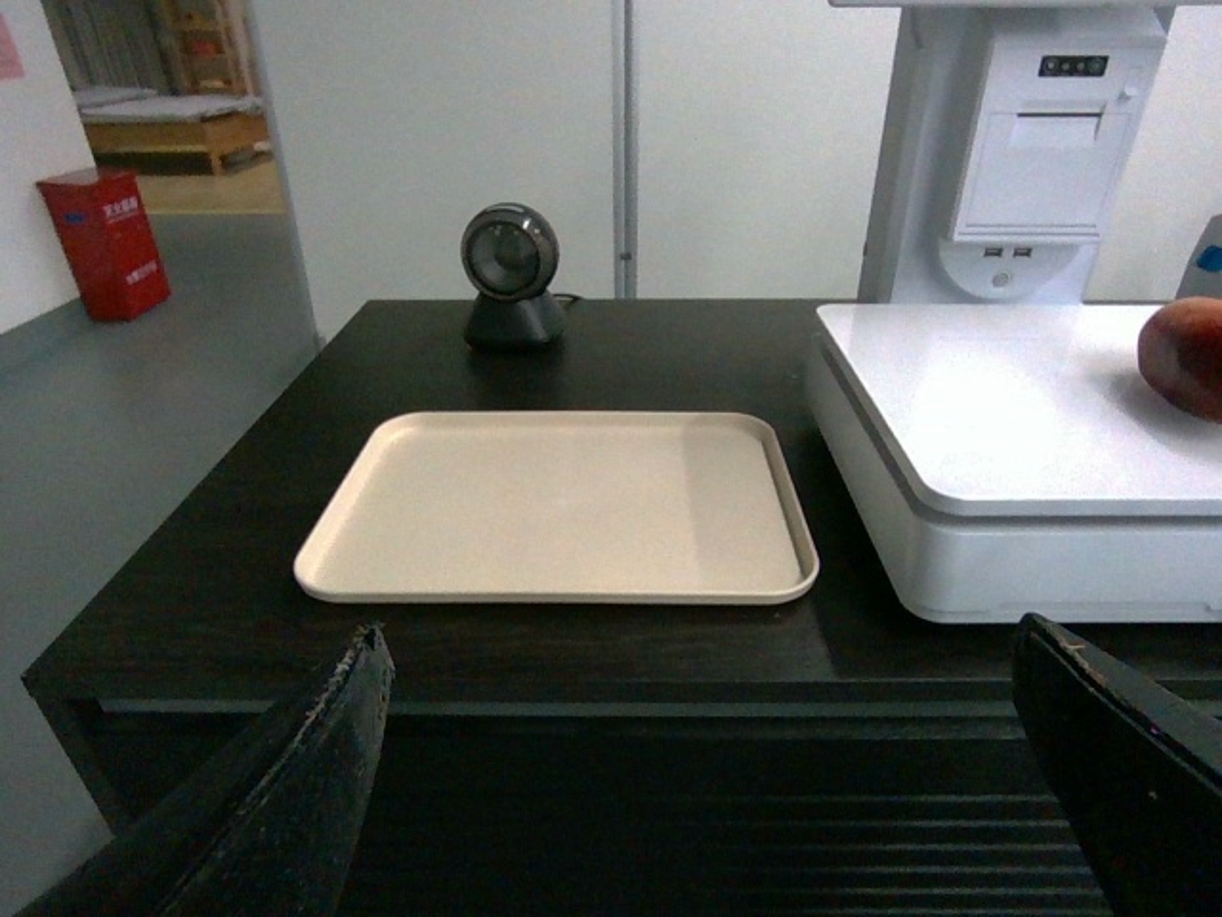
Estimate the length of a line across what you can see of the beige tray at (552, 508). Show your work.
Real span ≈ 30.3 cm
Endpoints: (327, 508), (799, 508)
Apparent span = 799 − 327 = 472 px
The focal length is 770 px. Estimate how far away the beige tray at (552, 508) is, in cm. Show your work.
Distance = focal length × real span / apparent span = 770 × 30.3 / 472 = 49.4 cm
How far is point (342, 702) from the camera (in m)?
0.085
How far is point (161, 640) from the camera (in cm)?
40.7
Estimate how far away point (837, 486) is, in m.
0.534
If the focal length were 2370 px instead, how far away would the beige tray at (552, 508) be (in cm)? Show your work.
Distance = focal length × real span / apparent span = 2370 × 30.3 / 472 = 152.1 cm
